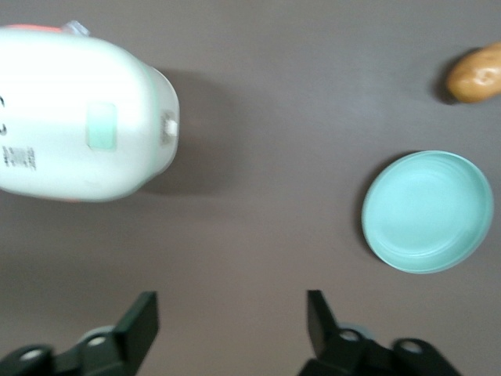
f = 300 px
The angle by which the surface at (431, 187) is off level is 1°.
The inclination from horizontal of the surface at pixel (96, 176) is 20°.
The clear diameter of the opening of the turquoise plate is 7.5 inches.
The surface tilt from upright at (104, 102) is 82°.
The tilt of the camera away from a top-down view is 12°.
